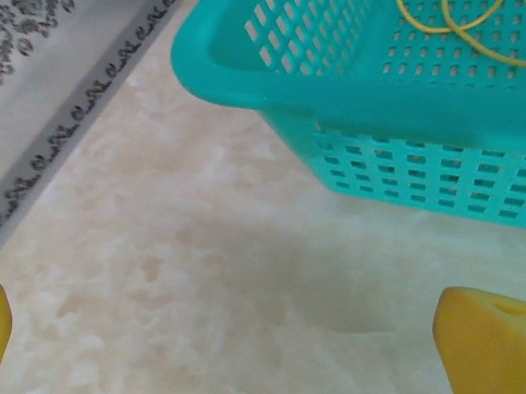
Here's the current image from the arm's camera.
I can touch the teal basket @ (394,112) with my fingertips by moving 4.3 centimetres right, 3.4 centimetres up and 3.0 centimetres forward.
